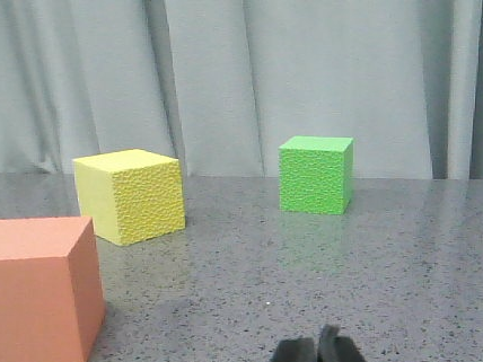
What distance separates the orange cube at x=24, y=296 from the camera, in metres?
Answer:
0.262 metres.
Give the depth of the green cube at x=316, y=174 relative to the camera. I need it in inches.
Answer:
19.8 inches.
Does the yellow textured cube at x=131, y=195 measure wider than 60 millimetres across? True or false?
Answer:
True.
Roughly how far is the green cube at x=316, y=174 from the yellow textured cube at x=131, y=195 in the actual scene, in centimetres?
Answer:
16.3 centimetres.
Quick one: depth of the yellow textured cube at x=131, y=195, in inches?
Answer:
16.9 inches.
